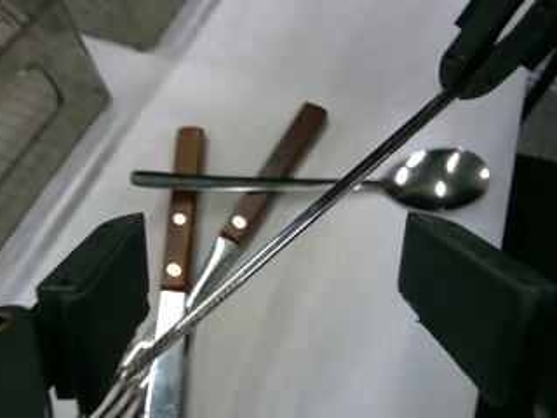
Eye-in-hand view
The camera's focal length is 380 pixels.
1. What's the distance between the spoon @ (434, 178) and the fork @ (124, 396)? Tell me briefly.
Straight line: 18.5 centimetres.
2. The fork @ (124, 396) — depth? Tell me briefly.
About 16.5 centimetres.
3. For my depth test, please say which of point (96, 323) and the spoon @ (434, 178) is the farther object. Answer in a sentence.
It would be the spoon @ (434, 178).
4. How far apart are point (42, 119) and point (96, 323) in real space, point to point? Tell me briefly.
About 16.7 centimetres.
5. Tell me if point (432, 187) is farther away than point (448, 53). Yes or no?
Yes
6. Point (131, 96) — depth? Tell me briefly.
Approximately 24.1 centimetres.
7. the depth at point (538, 296)? Tell me briefly.
6.8 centimetres.
